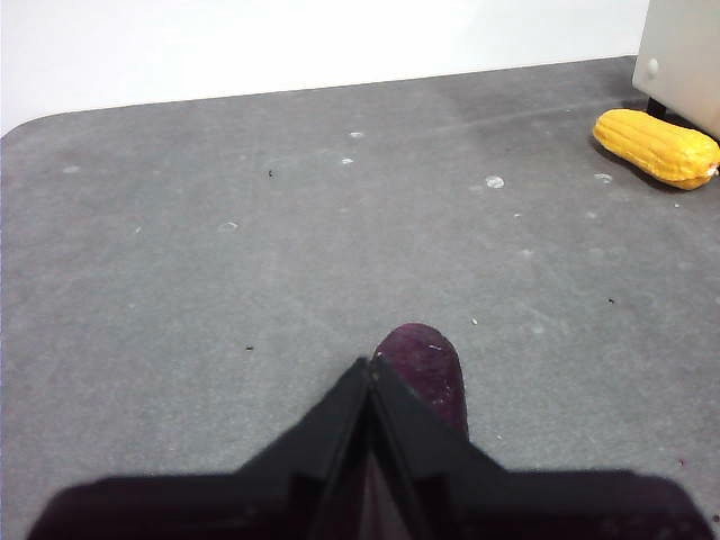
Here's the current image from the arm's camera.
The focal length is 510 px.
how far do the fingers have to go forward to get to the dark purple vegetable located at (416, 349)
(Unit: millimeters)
99 millimeters
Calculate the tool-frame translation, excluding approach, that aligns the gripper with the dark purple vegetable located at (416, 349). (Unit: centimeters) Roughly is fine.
right: 2 centimeters, then down: 4 centimeters
